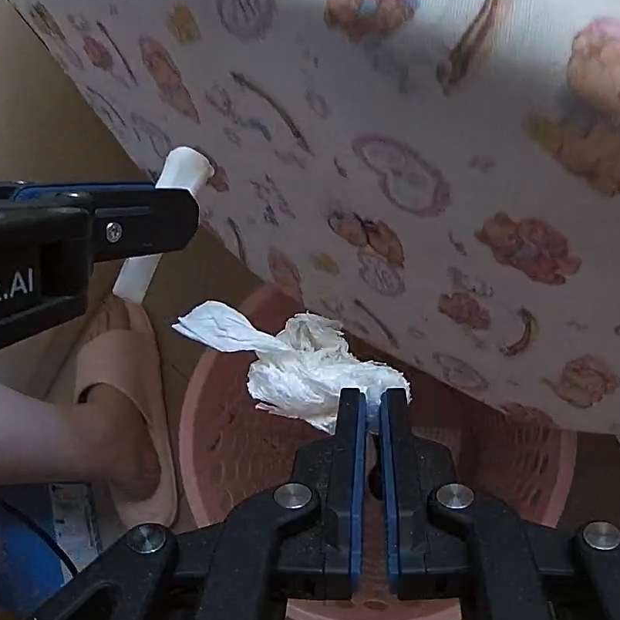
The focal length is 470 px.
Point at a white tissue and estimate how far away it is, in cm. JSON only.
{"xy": [305, 364], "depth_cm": 14.2}
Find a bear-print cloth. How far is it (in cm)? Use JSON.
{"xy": [580, 82], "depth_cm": 8.4}
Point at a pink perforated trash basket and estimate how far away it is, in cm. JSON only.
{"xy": [237, 451], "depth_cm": 31.9}
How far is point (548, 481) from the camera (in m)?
0.249
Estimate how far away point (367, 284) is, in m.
0.217
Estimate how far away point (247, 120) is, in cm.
16.3
